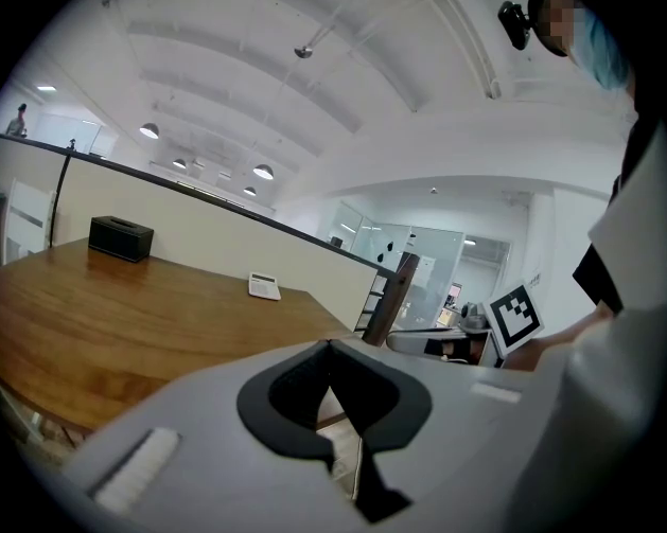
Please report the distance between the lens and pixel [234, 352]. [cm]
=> around 24.9 centimetres
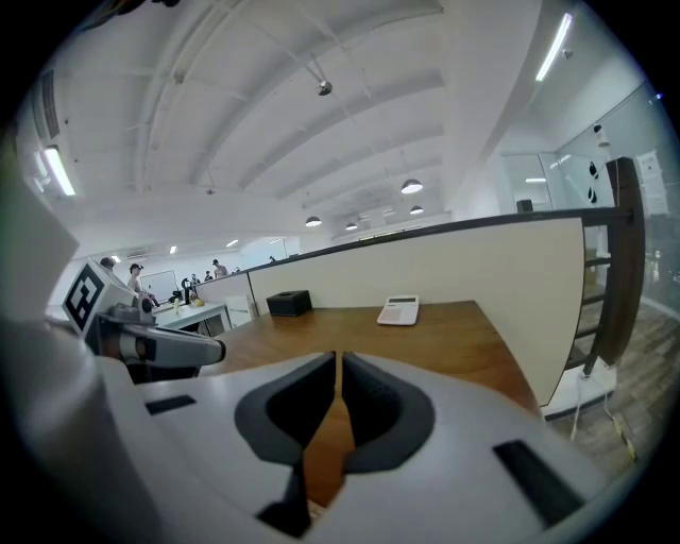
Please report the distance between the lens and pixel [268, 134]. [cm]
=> around 243.4 centimetres
